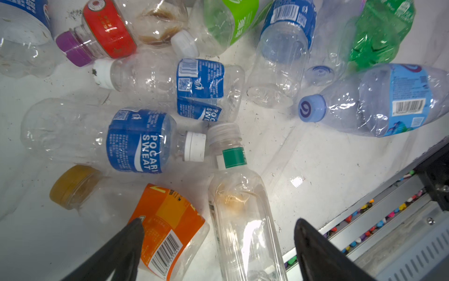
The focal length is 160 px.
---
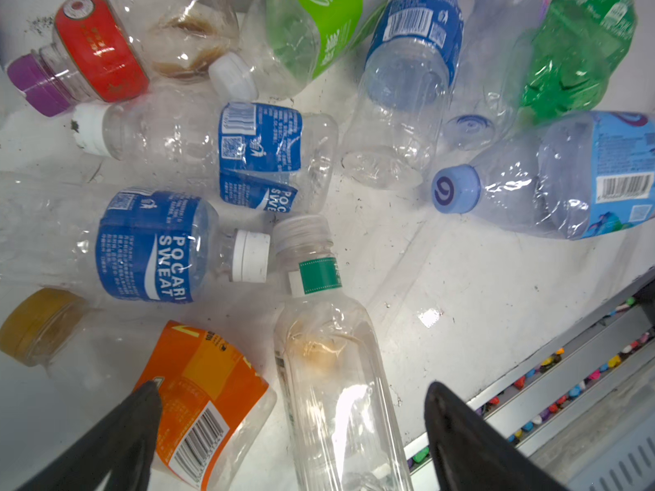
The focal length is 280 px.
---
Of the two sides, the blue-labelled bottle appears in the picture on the right.
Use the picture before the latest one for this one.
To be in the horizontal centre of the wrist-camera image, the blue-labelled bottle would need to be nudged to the left.
